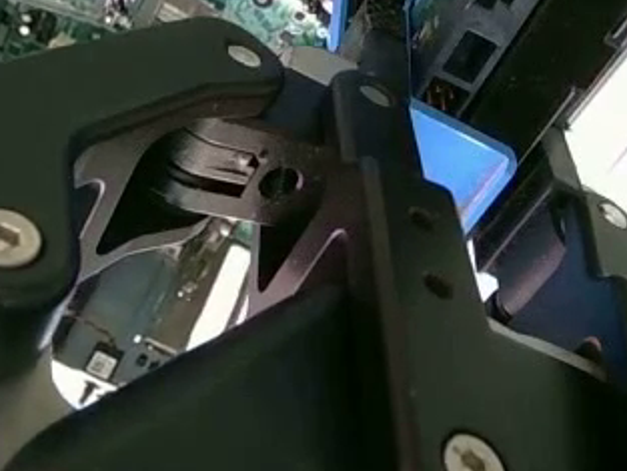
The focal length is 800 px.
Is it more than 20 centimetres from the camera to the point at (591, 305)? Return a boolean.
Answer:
False
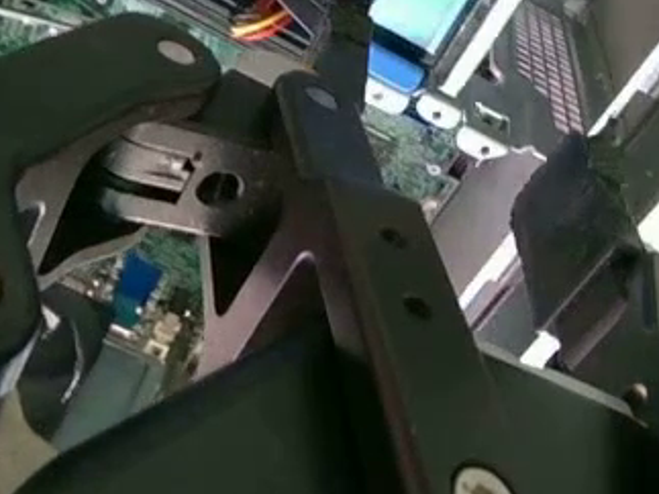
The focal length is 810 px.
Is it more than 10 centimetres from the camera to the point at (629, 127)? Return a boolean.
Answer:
True
